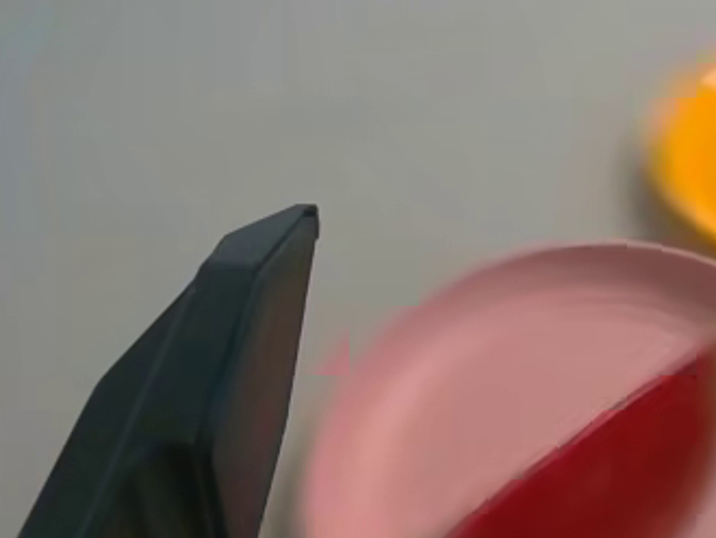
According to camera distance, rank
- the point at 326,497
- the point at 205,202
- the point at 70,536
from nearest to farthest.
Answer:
the point at 70,536 < the point at 326,497 < the point at 205,202

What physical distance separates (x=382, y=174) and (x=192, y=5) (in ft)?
0.949

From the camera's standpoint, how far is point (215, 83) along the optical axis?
577 mm

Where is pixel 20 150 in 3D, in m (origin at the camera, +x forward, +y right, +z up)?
(0.580, -0.213, 0.077)

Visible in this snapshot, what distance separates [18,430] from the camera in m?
0.399

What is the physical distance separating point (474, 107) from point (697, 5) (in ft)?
0.518

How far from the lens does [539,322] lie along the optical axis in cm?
35.3

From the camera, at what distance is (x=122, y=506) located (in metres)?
0.083

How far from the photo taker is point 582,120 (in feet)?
1.474

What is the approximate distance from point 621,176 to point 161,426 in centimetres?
35.9

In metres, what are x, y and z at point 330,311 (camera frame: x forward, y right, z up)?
(0.401, -0.011, -0.019)

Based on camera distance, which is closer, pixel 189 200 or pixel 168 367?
pixel 168 367

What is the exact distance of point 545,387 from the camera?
0.332 meters

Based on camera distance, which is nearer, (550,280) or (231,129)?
(550,280)

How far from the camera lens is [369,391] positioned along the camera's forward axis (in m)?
0.349

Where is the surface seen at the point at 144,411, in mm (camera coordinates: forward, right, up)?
(90, -21, -14)

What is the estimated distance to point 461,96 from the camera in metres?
0.495

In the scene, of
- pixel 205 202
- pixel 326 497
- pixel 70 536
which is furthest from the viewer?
pixel 205 202

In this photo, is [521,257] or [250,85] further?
[250,85]

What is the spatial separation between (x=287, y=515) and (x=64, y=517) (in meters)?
0.264

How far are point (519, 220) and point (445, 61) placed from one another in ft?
0.518

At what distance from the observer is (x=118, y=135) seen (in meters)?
0.562

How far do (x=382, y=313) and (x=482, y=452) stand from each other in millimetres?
91
